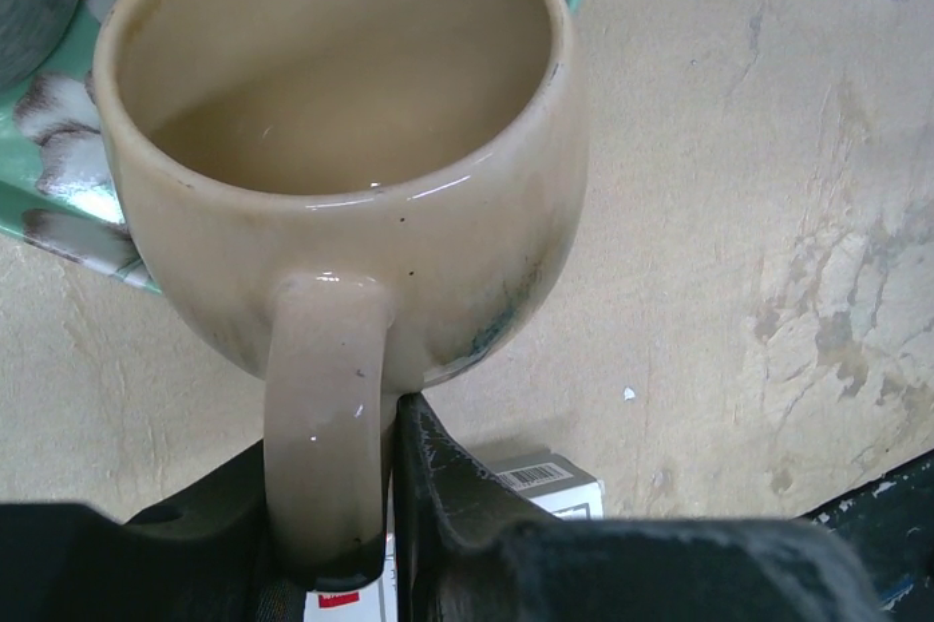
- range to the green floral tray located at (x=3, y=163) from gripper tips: 12.2 cm.
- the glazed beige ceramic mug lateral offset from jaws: 0.6 cm left.
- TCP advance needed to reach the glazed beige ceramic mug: 5.6 cm.
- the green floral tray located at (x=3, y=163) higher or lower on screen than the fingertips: Higher.
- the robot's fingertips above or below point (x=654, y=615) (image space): Above.
